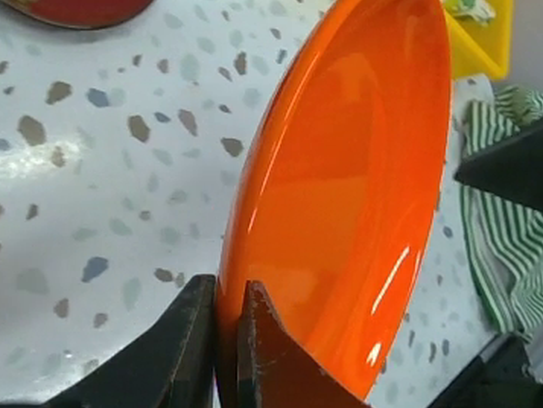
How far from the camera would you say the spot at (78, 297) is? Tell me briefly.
Roughly 345 mm.
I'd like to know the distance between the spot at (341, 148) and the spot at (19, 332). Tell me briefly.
Around 223 mm, point to point.
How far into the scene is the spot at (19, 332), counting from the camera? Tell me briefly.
Estimated at 320 mm.
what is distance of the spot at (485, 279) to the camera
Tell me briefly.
Somewhere near 620 mm.
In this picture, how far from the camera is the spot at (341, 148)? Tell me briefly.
The camera is 191 mm from the spot at (341, 148).
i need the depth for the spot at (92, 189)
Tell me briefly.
Close to 360 mm.
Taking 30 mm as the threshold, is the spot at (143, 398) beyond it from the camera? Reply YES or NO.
YES
